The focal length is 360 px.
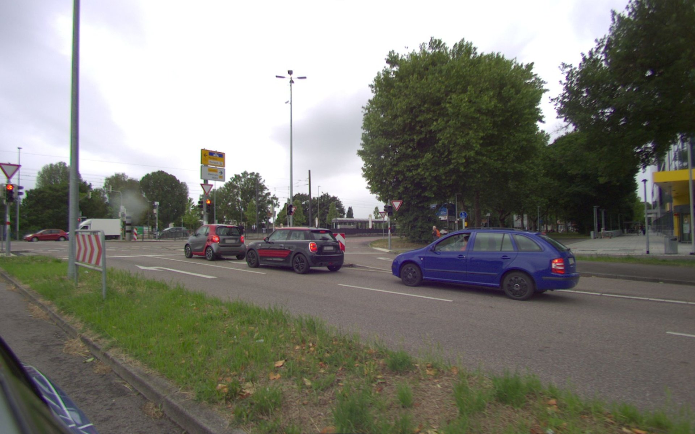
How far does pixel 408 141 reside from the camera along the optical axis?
93.9ft

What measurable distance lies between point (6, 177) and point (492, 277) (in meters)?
20.5

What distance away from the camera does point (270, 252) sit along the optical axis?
39.0 ft

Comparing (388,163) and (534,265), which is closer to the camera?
(534,265)

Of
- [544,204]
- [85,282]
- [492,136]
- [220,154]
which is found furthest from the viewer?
[544,204]

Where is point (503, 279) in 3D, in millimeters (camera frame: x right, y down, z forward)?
(3355, 1285, 7512)

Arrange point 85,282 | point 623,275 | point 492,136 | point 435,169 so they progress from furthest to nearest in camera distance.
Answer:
point 492,136 > point 435,169 > point 623,275 > point 85,282

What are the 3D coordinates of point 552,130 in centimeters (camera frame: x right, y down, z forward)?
(856, -338, 1465)

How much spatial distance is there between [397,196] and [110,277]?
24189mm

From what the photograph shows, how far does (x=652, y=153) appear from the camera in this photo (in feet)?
48.8

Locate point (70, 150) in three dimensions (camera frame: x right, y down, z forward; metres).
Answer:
(-6.42, -1.49, 8.55)

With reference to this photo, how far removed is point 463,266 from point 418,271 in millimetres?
1208

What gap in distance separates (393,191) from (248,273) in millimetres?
20494

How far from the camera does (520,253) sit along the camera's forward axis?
7.22 m

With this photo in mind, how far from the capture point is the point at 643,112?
12136 millimetres

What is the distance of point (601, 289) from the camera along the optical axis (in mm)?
8849

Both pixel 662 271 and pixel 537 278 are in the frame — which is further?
pixel 662 271

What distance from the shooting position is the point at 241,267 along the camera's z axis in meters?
12.8

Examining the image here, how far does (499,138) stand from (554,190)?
40.7m

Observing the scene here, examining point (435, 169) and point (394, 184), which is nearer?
point (435, 169)

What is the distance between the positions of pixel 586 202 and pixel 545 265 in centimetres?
6711

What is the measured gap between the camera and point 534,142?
37.2 meters

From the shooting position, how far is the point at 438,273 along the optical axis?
834 cm
